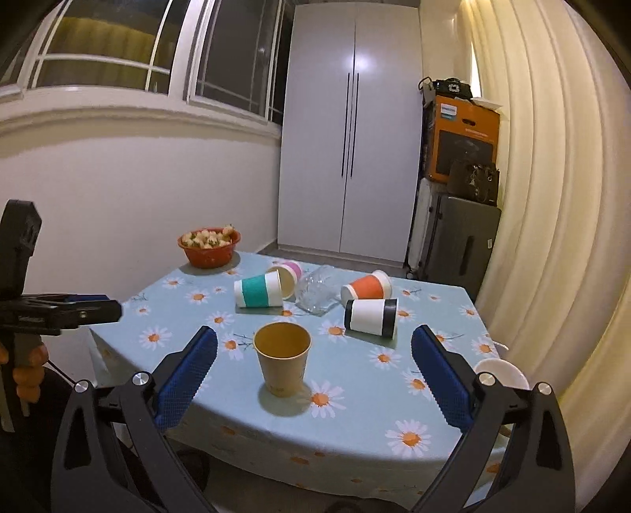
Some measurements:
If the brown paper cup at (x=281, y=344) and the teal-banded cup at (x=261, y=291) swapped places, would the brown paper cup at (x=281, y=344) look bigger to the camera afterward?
no
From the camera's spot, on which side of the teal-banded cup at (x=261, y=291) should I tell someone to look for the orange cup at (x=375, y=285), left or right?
right
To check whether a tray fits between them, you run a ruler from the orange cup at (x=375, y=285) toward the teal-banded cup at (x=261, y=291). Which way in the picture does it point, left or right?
left
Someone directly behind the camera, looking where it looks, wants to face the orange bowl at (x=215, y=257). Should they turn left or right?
left
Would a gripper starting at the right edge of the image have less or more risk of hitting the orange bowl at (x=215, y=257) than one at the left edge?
less
